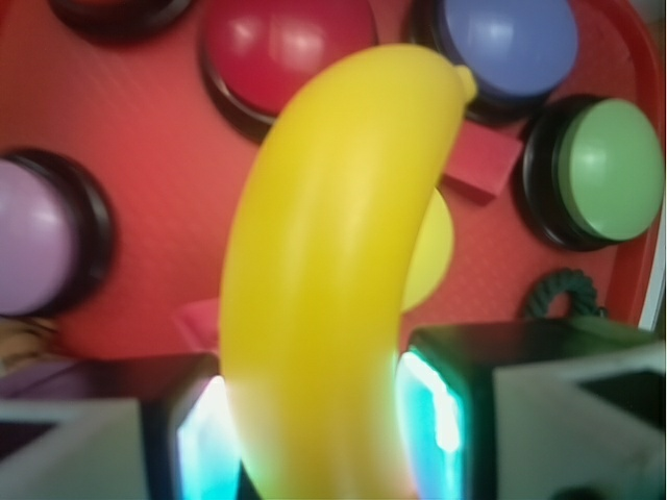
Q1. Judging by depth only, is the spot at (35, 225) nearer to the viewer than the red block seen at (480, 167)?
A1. yes

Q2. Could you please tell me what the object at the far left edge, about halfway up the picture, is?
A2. A purple button with a black base.

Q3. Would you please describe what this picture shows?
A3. A yellow toy banana is between the gripper's fingers, above a red tray holding several colourful round buttons, some blocks and a dark green ring.

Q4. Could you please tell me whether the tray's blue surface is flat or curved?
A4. The tray is red, not blue.

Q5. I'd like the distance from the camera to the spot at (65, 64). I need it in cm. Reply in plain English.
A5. About 15.9 cm from the camera.

